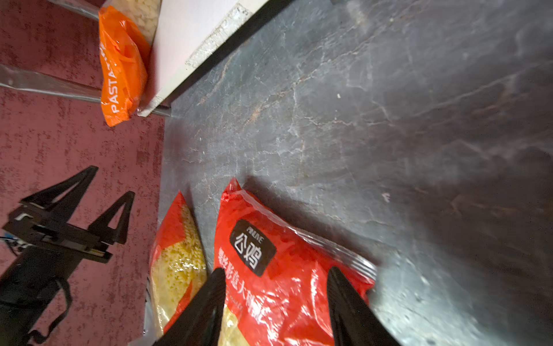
How far away is the bag located at column 177, row 262 from the hand's fingertips in cm? Digits only.
=> 26.6
What side-to-side motion aligns the claw with the red spaghetti pack located at column 275, row 260 in cm? Digits only. Count right as positive.
=> +0.3
Along the viewing direction, how far away is the red spaghetti pack located at column 275, row 260 in cm? Digits only.
=> 14.4
